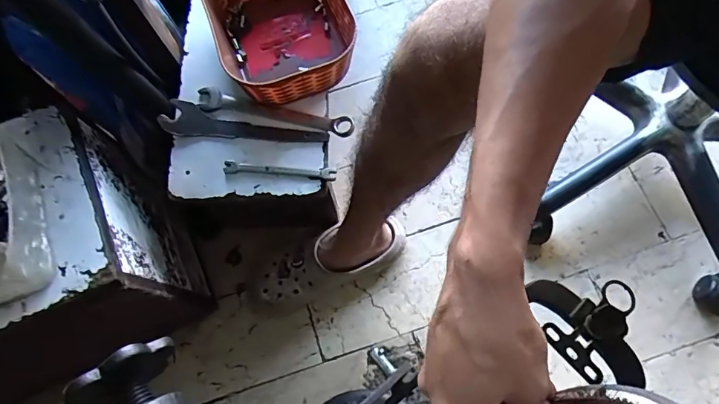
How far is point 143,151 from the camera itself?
620 mm

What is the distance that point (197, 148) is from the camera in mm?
546

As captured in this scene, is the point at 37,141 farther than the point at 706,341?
No

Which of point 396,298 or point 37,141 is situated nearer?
point 37,141

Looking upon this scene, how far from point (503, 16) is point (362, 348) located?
56.1 cm

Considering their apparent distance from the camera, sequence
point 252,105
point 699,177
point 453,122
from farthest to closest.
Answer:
point 699,177 > point 252,105 > point 453,122

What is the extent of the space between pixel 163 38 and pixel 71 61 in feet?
0.344

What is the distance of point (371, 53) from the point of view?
862mm

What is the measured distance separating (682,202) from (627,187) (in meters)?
0.097

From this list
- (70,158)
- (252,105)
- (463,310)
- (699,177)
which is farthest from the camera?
(699,177)

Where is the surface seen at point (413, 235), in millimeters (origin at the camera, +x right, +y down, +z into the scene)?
(91, 56, 749)

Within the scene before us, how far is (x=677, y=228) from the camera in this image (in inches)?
28.79

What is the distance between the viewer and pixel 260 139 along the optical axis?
55.1 centimetres

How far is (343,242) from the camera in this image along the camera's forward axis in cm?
63.9

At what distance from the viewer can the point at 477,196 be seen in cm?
24.5

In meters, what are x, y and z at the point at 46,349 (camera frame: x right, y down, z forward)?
(-0.475, 0.224, 0.671)

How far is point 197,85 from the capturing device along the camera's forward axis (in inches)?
22.36

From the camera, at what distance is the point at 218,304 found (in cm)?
73.0

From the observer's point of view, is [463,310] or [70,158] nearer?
[463,310]

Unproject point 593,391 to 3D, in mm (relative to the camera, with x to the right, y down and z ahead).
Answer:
(137, 111, 259)

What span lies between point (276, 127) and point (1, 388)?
55.0 centimetres

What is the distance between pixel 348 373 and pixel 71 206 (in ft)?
1.463

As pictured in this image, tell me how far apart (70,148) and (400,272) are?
19.22 inches
